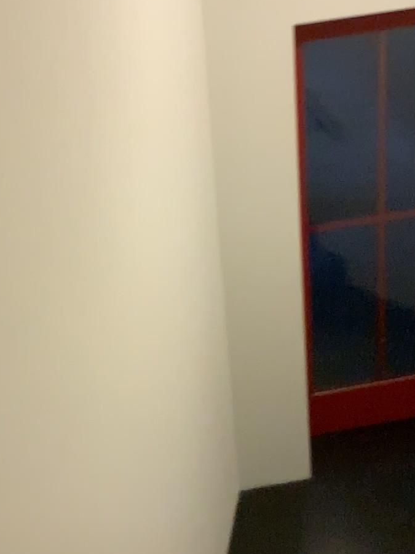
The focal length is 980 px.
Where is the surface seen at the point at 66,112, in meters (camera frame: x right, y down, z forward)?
(-0.30, -0.35, 2.07)

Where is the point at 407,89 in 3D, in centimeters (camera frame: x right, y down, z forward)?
(90, -84, 450)

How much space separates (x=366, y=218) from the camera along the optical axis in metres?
4.71

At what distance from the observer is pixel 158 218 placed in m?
3.02

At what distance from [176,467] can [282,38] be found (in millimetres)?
1698

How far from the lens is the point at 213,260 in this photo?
13.0ft

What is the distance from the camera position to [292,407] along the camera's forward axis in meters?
4.52

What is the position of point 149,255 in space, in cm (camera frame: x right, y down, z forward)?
(-17, -6, 288)

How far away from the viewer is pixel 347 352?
4.95 m

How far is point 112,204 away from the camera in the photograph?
2449 mm

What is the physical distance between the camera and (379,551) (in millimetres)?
4067

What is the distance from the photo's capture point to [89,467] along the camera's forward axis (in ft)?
7.40

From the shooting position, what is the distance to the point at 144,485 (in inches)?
111
